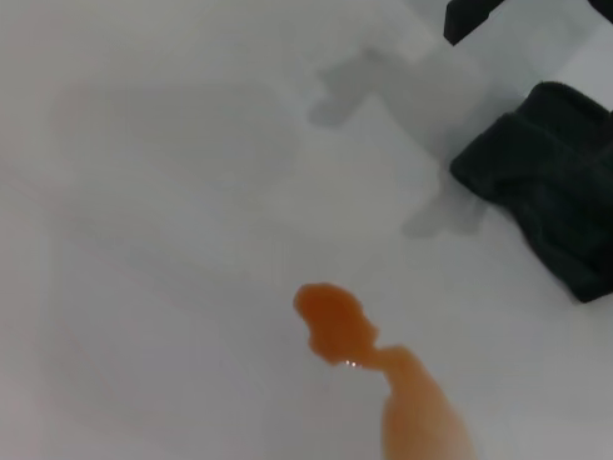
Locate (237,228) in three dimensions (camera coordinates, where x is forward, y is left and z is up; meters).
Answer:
(0.311, 0.028, 0.001)

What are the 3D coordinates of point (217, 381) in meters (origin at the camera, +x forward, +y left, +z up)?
(0.274, 0.032, -0.055)

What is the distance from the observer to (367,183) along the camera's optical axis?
0.349 m

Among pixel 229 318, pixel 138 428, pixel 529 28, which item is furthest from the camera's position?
pixel 529 28

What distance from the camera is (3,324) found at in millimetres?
258

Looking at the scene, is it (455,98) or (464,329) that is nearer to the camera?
(464,329)

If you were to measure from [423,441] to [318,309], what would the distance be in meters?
0.064

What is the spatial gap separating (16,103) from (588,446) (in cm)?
27.0

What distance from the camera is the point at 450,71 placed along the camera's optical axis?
0.411 meters

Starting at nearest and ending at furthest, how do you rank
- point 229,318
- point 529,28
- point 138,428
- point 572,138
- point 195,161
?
1. point 138,428
2. point 229,318
3. point 195,161
4. point 572,138
5. point 529,28

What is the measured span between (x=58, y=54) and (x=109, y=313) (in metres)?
0.123

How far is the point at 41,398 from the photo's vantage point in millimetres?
250

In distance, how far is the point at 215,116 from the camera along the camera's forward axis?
338mm

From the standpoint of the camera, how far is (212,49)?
14.12 inches

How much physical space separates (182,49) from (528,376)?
8.32 inches

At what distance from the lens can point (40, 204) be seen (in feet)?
0.939

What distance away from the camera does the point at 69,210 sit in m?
0.289

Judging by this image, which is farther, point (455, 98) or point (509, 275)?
point (455, 98)

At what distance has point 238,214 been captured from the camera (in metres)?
0.315

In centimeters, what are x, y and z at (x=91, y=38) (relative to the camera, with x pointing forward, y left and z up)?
(33.7, 9.5, 8.5)

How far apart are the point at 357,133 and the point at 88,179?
130 mm

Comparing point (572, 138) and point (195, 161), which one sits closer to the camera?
point (195, 161)

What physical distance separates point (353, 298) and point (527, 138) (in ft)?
0.393
